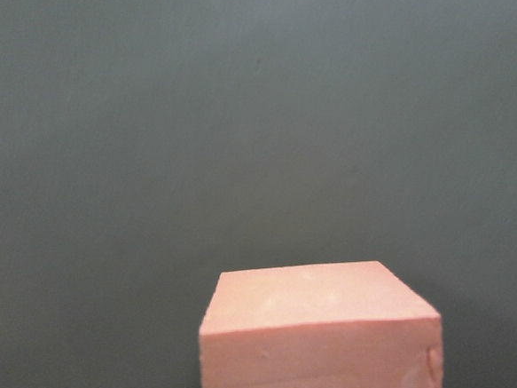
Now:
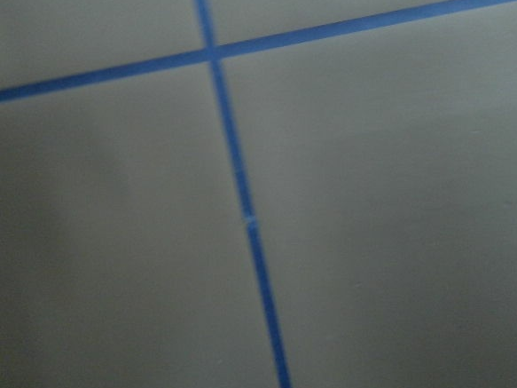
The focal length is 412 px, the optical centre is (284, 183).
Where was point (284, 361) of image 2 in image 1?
out of view
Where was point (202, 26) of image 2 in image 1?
out of view
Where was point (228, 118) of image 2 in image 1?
out of view
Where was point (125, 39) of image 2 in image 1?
out of view
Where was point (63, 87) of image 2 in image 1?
out of view
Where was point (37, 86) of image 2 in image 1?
out of view
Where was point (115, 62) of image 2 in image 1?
out of view
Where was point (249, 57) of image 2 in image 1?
out of view
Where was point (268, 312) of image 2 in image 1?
out of view
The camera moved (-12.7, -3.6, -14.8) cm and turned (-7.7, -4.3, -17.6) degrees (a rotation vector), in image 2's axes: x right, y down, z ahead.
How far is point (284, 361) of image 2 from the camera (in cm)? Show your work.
Same point in image 1: out of view, so can't triangulate
Estimated depth ≈ 34.6 cm
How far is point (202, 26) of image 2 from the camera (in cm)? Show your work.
Same point in image 1: out of view, so can't triangulate
Estimated depth ≈ 31.4 cm
